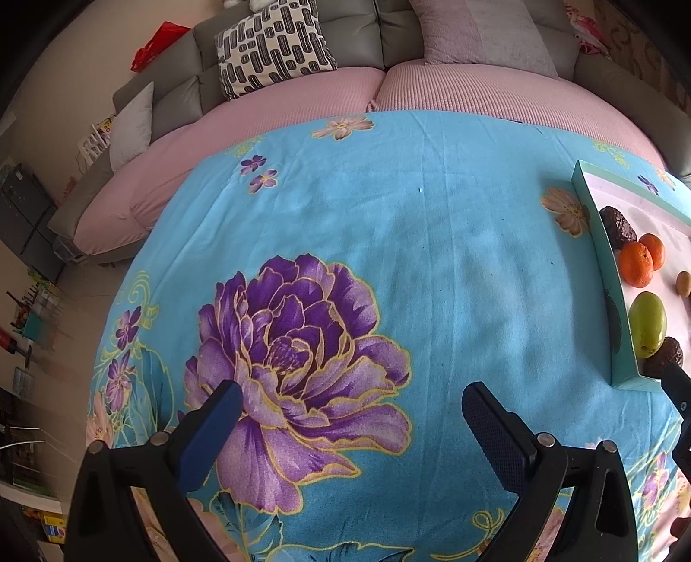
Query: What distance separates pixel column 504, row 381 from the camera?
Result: 5 inches
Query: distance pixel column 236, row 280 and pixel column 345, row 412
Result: 6 inches
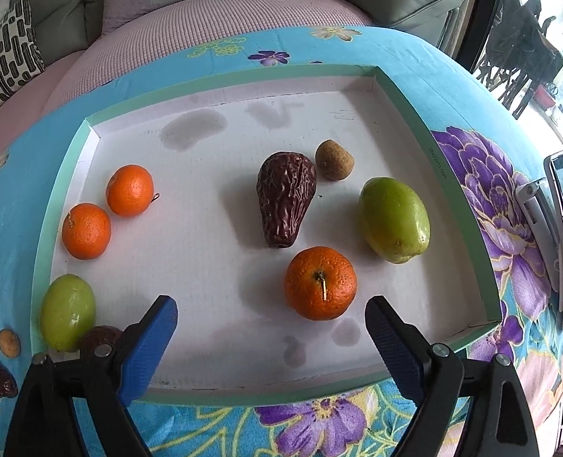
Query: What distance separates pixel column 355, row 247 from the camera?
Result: 6 inches
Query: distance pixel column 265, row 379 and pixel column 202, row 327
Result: 2 inches
